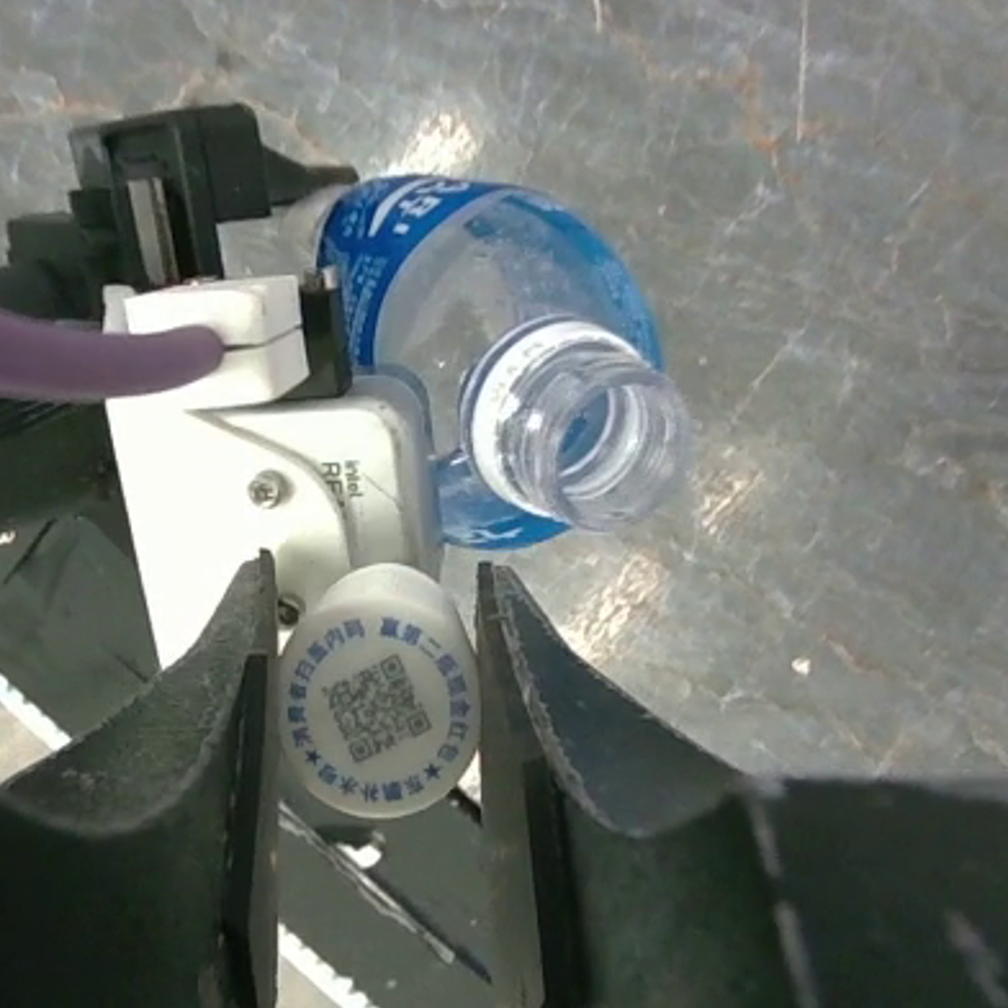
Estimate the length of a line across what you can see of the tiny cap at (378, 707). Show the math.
Physical size ~ 3.2 cm
Opposite edges: (378, 564), (378, 816)
Apparent size = 816 - 564 = 252 px
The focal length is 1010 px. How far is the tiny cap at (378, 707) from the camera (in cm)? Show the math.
Depth = focal length * physical size / apparent size = 1010 * 3.2 / 252 = 12.8 cm
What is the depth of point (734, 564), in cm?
42.3
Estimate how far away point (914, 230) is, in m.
0.385
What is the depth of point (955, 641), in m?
0.409
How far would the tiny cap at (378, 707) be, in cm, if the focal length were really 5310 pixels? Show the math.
Depth = focal length * physical size / apparent size = 5310 * 3.2 / 252 = 67.4 cm
